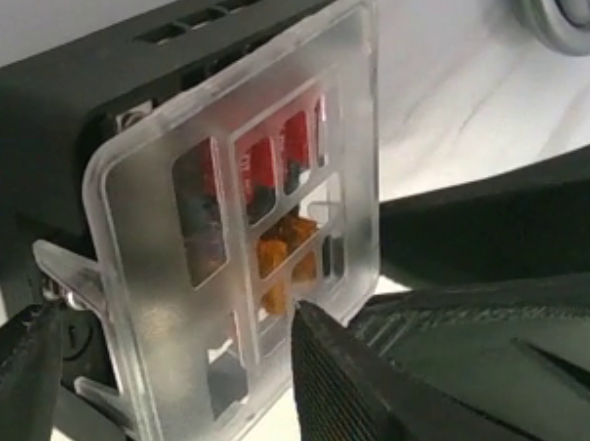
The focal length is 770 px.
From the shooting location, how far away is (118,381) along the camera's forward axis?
0.450 feet

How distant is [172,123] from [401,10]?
15.6cm

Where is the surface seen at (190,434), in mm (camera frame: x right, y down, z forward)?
(-21, 42, 149)

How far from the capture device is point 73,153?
116 millimetres

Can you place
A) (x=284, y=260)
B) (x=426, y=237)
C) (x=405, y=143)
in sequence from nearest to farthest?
1. (x=284, y=260)
2. (x=426, y=237)
3. (x=405, y=143)

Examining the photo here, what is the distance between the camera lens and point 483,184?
212 mm

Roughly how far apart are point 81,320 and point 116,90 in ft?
0.145

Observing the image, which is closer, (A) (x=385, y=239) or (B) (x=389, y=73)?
(A) (x=385, y=239)

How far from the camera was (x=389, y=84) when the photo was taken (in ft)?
0.899

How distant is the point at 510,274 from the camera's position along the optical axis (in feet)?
0.717

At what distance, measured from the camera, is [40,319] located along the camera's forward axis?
0.444 ft

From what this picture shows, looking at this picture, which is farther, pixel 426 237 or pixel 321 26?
pixel 426 237

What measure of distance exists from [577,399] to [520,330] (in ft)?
0.075

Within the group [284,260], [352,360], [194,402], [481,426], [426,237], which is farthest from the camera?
[426,237]

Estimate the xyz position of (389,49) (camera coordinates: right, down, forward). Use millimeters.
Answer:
(31, -58, 266)

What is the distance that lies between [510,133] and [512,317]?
0.809 feet

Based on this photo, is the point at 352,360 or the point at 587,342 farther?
the point at 587,342

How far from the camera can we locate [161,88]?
12.8cm

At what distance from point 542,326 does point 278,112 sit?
0.071 metres

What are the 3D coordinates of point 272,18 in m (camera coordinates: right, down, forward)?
(-0.005, -0.041, 0.155)

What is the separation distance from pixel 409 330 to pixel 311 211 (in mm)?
33

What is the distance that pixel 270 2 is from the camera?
0.541 ft

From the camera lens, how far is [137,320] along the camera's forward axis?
0.129 meters
